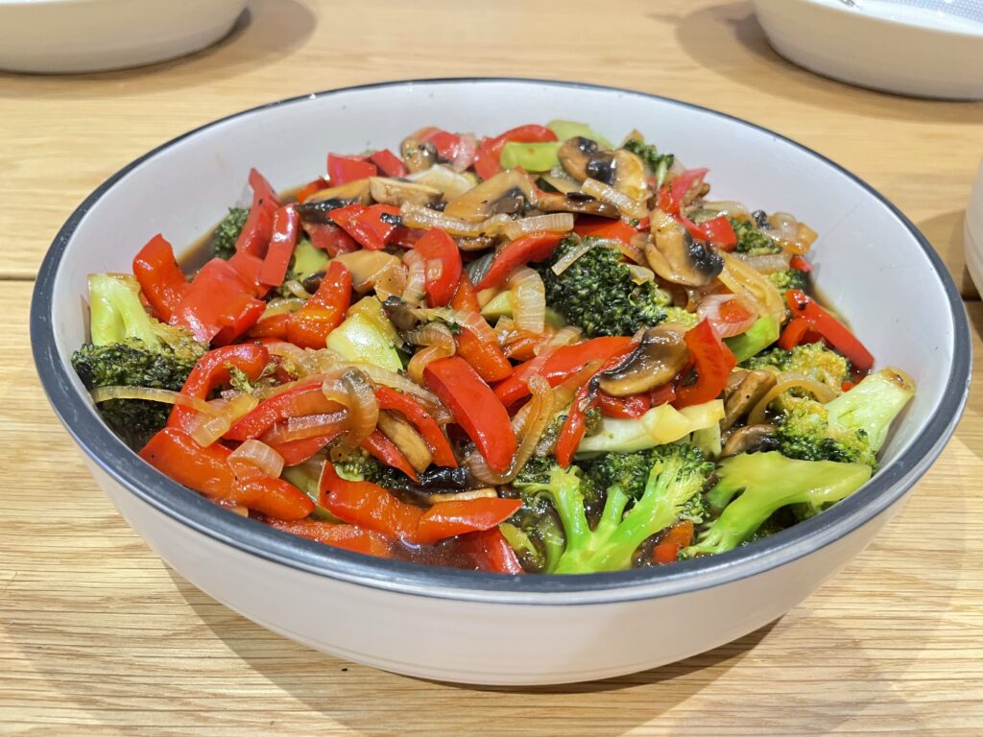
Input: depth from camera for the broccoli floret @ (621, 493)
(in m) Tell me briefly.
Output: Depth: 0.298 metres.
Input: How much distance separates the camera from the brown mushroom cap @ (648, 364), in m? Tell me briefly.
Output: Estimated at 0.302 metres.
Input: what's the real distance the sliced onion @ (154, 397) to the spot at pixel (534, 558)
(in m) Tell me briefly.
Output: 0.109 metres
Input: quick q: the green vegetable piece @ (771, 494) under 0.5 metres from the cam? Write 1 for yes and 0 for no.
Output: 1
